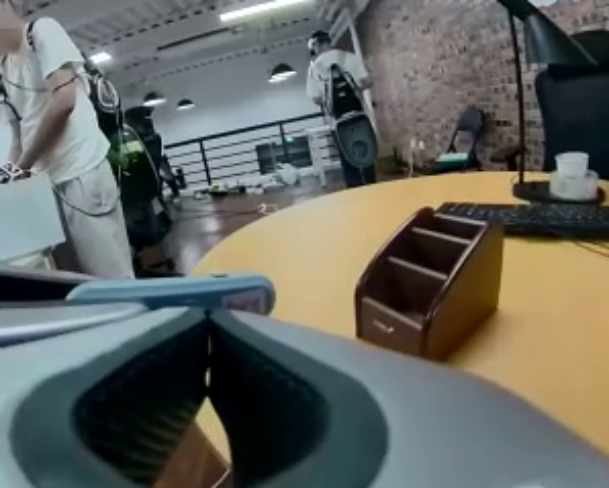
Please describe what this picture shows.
The picture shows a gripper at a table holding a brown compartmented organiser and a keyboard, with two people wearing equipment on their backs in a large room behind it.
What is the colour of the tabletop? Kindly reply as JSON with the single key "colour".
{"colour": "yellow"}
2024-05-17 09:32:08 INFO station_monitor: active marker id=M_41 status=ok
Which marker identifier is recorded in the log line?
The recorded marker identifier is M_41.
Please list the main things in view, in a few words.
Gripper, table, organiser, keyboard, lamp, chairs, two people, railing, brick wall.
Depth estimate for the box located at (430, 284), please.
~0.34 m
